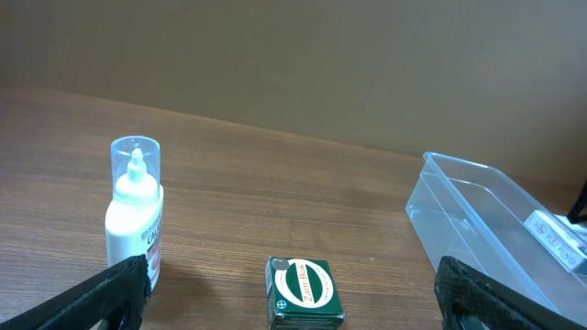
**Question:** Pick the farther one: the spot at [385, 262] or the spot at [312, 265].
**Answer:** It's the spot at [385, 262].

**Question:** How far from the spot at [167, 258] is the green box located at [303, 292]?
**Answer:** They're about 138 millimetres apart.

